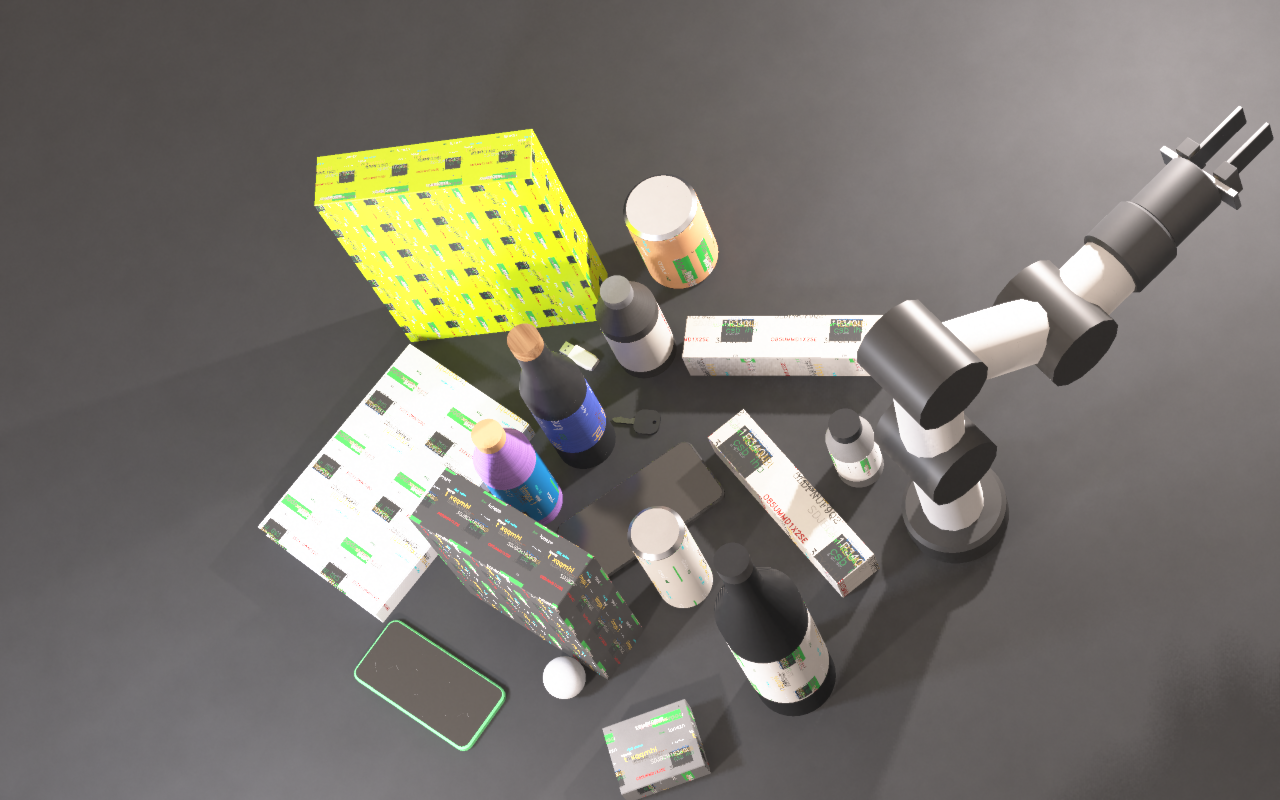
The bottle located at <561, 400> appears at a camera distance of 8 ft.
By my estimate, the ball located at <564, 677> is 8 ft from the camera.
Out of pixel <352, 17> and pixel <866, 462>, closest to the camera is pixel <866, 462>.
Along the camera's viewing axis, the box located at <775, 345> is 8 ft out.
The book located at <384, 481> lies at a distance from the ball located at <564, 677> of about 1 ft.
The direct distance between the box located at <775, 345> and pixel <1062, 253> works out to 1 ft.
